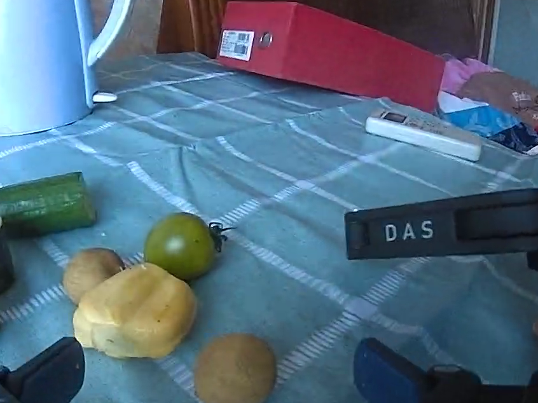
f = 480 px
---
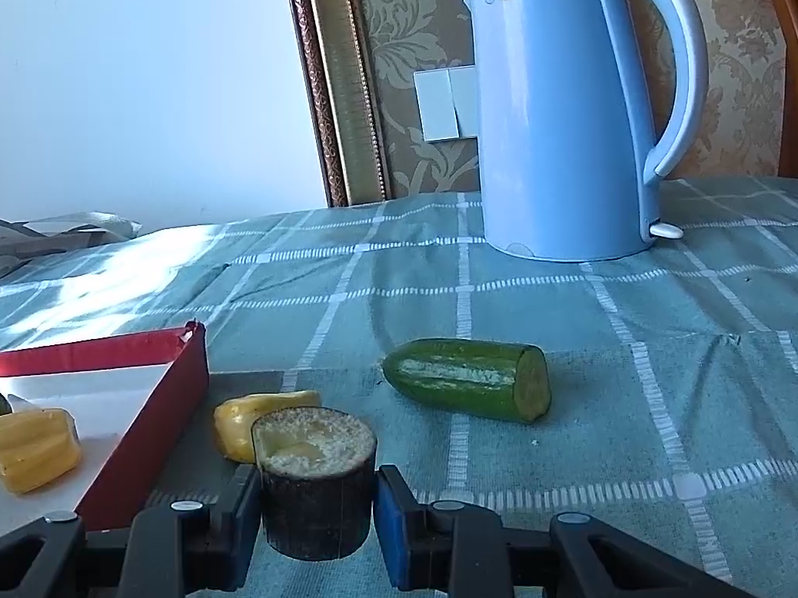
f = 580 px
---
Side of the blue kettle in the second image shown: right.
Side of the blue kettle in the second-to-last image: left.
